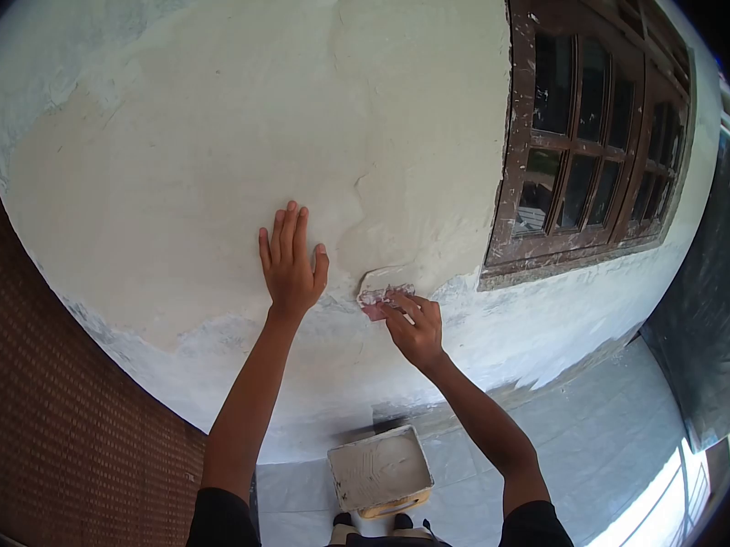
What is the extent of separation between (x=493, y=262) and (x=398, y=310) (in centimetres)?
25.6

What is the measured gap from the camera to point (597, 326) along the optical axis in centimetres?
95.0

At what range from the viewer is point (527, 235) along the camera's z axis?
1.757 ft

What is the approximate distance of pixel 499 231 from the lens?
0.506 metres

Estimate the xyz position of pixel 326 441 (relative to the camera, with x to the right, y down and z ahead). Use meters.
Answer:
(-0.156, 0.729, 1.052)

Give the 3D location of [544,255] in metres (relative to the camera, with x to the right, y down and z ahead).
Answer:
(0.439, -0.046, 0.582)

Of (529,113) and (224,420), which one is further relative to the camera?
(529,113)

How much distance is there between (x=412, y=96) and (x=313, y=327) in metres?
0.430

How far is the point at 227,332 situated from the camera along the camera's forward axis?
497 mm

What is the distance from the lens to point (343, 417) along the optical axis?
0.883 metres

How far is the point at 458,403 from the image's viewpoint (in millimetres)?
422

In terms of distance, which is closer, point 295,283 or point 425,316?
point 295,283

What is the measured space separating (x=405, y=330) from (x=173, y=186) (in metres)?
0.408

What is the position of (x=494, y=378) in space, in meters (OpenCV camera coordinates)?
(0.500, 0.392, 0.933)

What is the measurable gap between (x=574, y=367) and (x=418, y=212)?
5.337 feet

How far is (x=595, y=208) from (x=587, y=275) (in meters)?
0.196

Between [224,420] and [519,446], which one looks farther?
[519,446]

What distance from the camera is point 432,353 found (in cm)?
43.5

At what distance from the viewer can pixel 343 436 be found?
1.047 metres

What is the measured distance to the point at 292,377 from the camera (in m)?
0.633

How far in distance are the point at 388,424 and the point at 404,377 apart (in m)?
0.415
